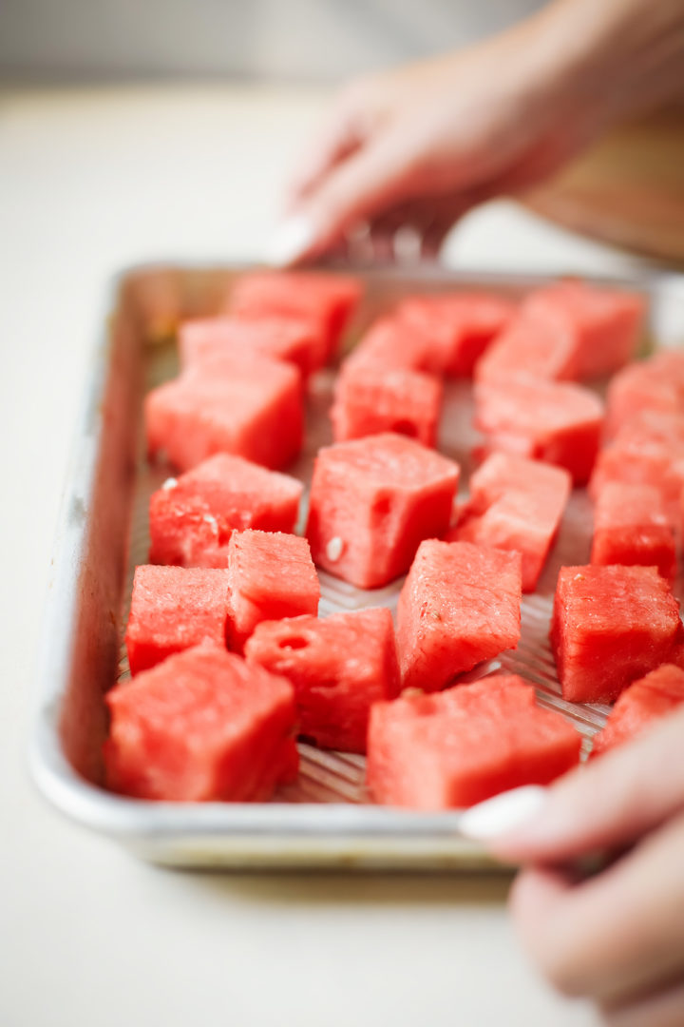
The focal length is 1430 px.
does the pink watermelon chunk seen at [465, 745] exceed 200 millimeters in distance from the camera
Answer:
Yes.
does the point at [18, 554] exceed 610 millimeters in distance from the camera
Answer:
No.
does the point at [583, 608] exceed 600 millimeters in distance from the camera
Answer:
No.
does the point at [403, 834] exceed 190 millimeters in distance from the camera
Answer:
Yes.
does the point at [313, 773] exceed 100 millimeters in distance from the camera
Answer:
Yes.
